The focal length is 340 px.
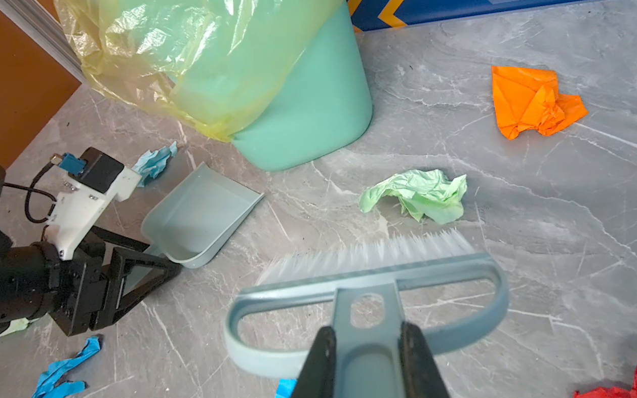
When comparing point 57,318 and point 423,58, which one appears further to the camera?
point 423,58

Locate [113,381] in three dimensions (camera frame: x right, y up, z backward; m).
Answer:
(-0.200, -0.166, -0.405)

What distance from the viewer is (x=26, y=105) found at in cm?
77.6

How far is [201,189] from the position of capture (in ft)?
1.630

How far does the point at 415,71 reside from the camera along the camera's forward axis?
461 mm

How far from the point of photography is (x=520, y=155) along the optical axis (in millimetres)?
342

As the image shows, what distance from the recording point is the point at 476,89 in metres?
0.405

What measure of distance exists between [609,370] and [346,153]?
12.46 inches

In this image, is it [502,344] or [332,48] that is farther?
[332,48]

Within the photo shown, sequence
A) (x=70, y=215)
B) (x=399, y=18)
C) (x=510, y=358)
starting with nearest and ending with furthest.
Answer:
(x=510, y=358)
(x=70, y=215)
(x=399, y=18)

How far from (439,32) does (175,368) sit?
519 mm

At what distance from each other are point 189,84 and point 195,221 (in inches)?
9.44

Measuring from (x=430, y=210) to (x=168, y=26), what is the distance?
250mm

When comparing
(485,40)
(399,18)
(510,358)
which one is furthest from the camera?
(399,18)

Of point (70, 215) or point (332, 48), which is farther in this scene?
point (70, 215)

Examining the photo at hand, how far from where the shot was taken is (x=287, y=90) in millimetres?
339

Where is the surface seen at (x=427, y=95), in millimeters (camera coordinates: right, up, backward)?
(147, 130, -431)

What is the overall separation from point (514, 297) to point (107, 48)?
0.374m

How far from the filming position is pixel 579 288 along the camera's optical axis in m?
0.269

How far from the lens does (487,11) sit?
48.7 centimetres

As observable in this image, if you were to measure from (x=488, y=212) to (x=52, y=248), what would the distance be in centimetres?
40.7

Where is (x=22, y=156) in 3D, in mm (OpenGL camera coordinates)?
(-549, 83, -727)

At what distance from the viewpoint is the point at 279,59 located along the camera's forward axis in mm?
283
